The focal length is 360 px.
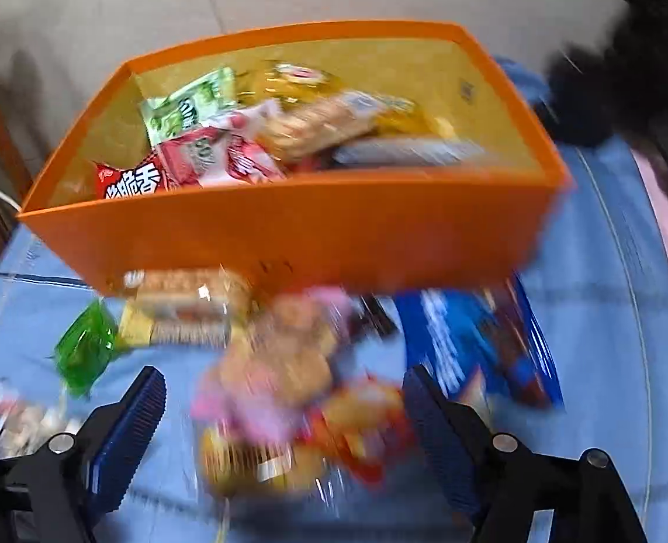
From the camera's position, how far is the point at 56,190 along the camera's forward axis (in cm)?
20.1

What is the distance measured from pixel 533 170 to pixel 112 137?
1.097ft

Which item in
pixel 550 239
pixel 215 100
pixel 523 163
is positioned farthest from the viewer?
pixel 215 100

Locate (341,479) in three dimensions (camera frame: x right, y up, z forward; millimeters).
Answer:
(8, -122, 188)

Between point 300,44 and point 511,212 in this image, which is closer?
point 511,212

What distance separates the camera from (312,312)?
18.4 centimetres

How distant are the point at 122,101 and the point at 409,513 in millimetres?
406

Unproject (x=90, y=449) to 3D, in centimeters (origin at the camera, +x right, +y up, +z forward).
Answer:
(-5.6, -4.3, 6.3)

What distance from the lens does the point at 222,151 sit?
0.784 feet

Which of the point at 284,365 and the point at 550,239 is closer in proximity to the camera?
the point at 284,365

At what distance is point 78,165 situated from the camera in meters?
0.22

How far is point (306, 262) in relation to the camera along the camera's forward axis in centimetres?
21.1

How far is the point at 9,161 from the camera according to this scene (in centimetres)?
33.6

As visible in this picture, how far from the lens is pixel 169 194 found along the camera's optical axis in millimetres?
159

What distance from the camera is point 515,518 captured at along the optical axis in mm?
53

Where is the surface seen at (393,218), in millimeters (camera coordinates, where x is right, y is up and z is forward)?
(30, 26, 179)

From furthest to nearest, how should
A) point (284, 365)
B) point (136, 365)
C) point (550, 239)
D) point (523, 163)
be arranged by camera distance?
point (550, 239), point (136, 365), point (523, 163), point (284, 365)

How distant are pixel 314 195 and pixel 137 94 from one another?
27.3 cm

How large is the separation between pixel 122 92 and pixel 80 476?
1.116ft

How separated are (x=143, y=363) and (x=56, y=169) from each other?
161 millimetres

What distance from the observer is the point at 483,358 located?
0.18 m

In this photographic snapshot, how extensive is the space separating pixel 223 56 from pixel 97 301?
255 millimetres

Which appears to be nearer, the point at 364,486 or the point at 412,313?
the point at 364,486
